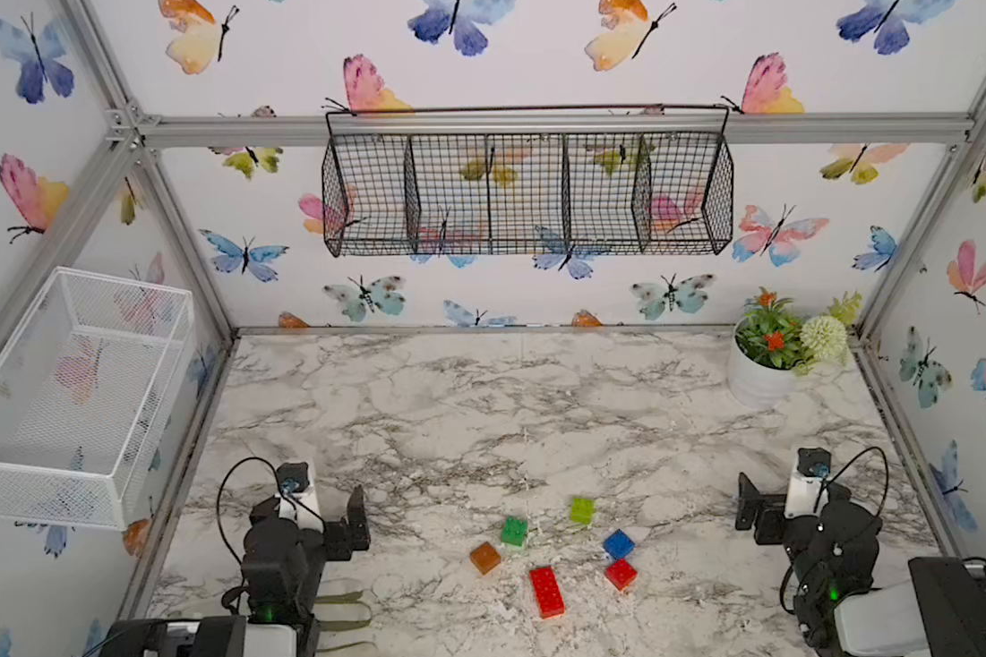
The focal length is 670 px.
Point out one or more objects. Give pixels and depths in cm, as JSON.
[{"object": "blue lego brick", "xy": [616, 543], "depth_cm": 95.2}, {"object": "small red lego brick", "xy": [621, 572], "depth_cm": 92.2}, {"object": "green strap loop", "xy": [339, 598], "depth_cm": 91.0}, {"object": "white mesh basket", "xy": [79, 398], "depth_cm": 88.0}, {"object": "potted artificial plant", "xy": [771, 346], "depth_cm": 100.4}, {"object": "orange lego brick", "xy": [484, 558], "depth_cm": 93.7}]
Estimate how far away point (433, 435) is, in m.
1.083
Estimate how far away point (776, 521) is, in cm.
84.1
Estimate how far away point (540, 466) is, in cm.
105.3
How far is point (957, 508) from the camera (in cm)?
103.6
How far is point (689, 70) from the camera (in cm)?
91.9
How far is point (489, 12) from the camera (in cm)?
85.8
